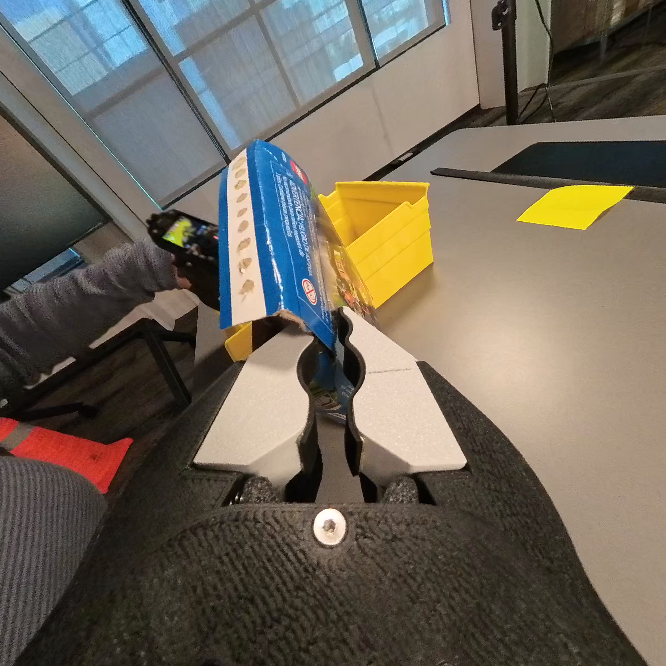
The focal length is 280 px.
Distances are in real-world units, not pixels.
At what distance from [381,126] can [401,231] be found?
2.962 meters

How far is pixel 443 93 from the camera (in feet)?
8.773

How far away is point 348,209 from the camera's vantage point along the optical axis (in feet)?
1.559

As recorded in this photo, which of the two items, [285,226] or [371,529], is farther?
[285,226]

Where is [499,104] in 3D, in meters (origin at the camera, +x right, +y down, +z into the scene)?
(1.579, -2.167, 2.647)

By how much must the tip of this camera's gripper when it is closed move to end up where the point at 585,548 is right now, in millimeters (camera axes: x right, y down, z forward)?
(140, 132, 1)

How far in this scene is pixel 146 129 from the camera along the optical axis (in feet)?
7.072

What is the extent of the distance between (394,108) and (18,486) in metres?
3.336

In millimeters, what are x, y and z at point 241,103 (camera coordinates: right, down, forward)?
(-743, -1875, 2280)

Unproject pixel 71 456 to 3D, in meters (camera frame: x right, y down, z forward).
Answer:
(-1.287, 0.607, 1.376)

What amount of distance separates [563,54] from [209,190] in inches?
144.61

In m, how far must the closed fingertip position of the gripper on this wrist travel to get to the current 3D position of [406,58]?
3.361

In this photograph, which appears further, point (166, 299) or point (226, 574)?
point (166, 299)

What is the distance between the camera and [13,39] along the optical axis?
175.3 cm

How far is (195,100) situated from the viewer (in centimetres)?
217.8

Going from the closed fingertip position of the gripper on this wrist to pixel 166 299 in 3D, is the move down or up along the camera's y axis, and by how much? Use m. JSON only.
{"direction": "up", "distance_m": 0.293}

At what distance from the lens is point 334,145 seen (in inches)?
101.09

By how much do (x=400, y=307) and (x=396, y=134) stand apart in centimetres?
306.6

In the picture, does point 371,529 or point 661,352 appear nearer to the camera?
point 371,529

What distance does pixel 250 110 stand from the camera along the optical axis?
2.319 metres

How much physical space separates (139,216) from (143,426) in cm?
174.7

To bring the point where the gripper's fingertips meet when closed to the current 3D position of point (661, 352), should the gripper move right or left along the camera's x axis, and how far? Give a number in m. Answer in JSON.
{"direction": "right", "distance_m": 0.233}

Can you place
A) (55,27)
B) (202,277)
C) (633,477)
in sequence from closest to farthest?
(633,477) → (202,277) → (55,27)

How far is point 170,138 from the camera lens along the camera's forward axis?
2230 mm

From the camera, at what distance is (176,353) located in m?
2.121

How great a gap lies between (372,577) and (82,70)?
313.3 cm

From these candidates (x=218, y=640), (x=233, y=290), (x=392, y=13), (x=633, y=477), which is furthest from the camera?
(x=392, y=13)
